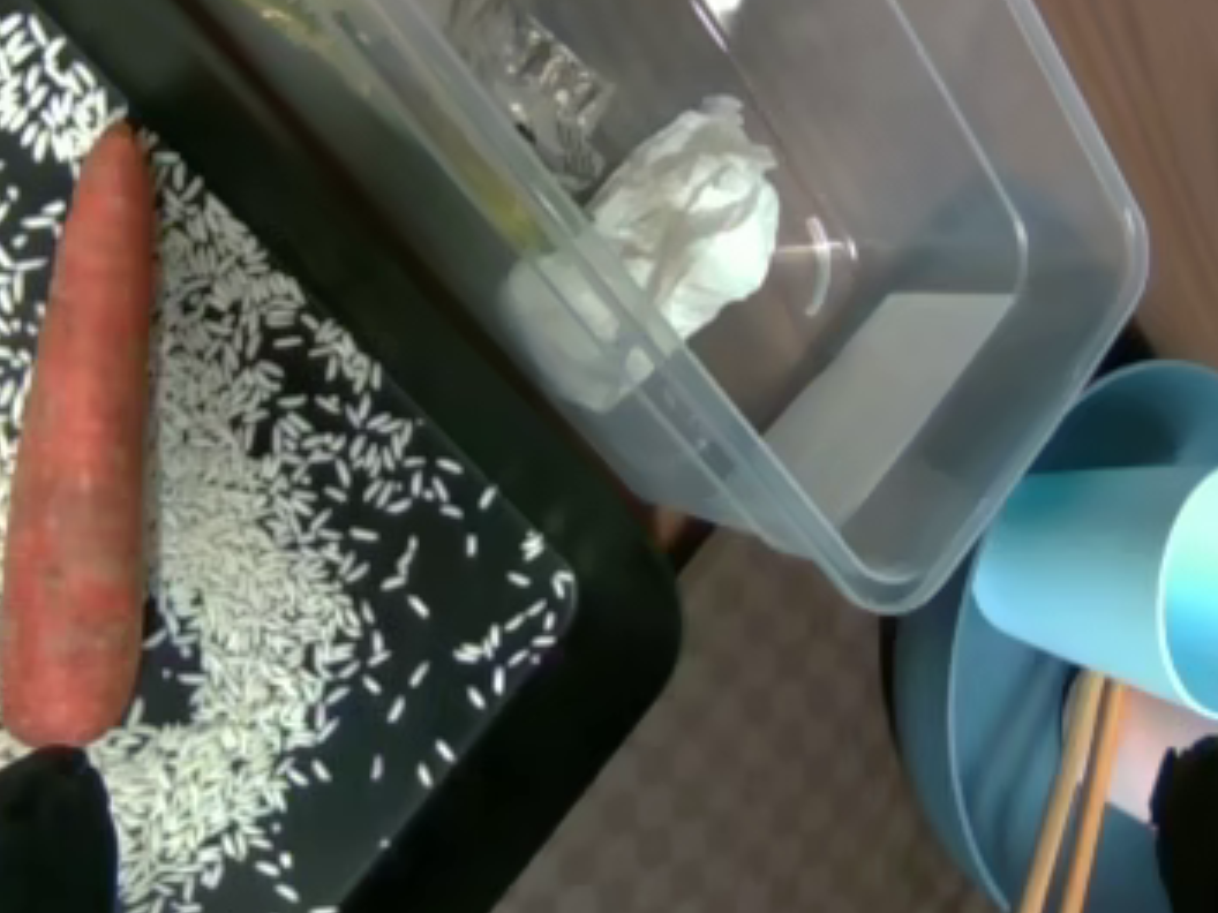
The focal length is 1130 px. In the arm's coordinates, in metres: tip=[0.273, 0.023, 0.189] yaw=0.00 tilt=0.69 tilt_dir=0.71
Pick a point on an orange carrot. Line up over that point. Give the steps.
Orange carrot: at (70, 624)
Spot straight below the gripper: (174, 522)
Offset right in the picture ≈ -0.025 m
Offset up in the picture ≈ -0.016 m
Picture right, in the arm's axes = (cos(yaw), sin(yaw)) = (cos(0.00), sin(0.00)) = (1.000, 0.000)
Picture up, in the arm's axes = (-sin(yaw), cos(yaw)) = (0.000, 1.000)
Move = offset right × picture right + offset up × picture up = -0.025 × (1.000, 0.000) + (-0.016) × (0.000, 1.000) = (-0.025, -0.016) m
Goal = tip + move = (0.273, 0.023) + (-0.025, -0.016) = (0.248, 0.007) m
Distance to move = √((-0.025)² + (-0.016)²) = 0.030 m
Lined up before the move (within 0.02 m)? 0.030 ≥ 0.02, so no
